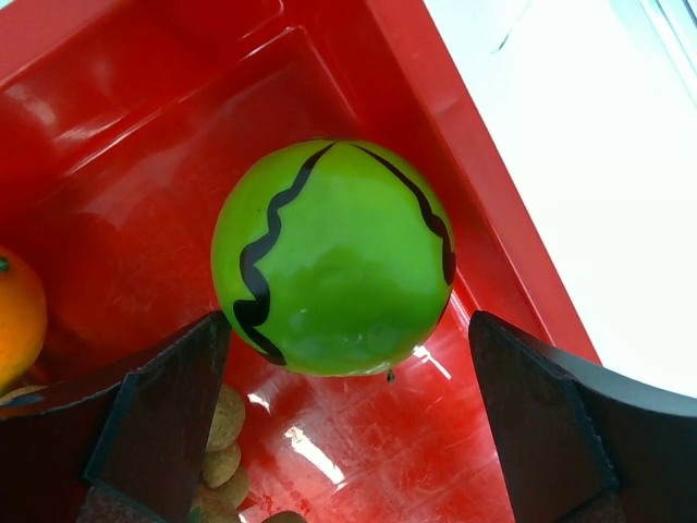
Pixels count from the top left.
If I wanted my jaws lined up with the green fruit, how far would I slide sideways in cm? Reply in plain English. Answer: Something like 0.4cm to the left.
If I wanted my jaws lined up with the red tray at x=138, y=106, how far would I slide sideways in cm? Reply in plain English. Answer: Something like 8.0cm to the left.
With 20cm more along my pointing direction, would I still be short of the red tray? (Y/N) Answer: N
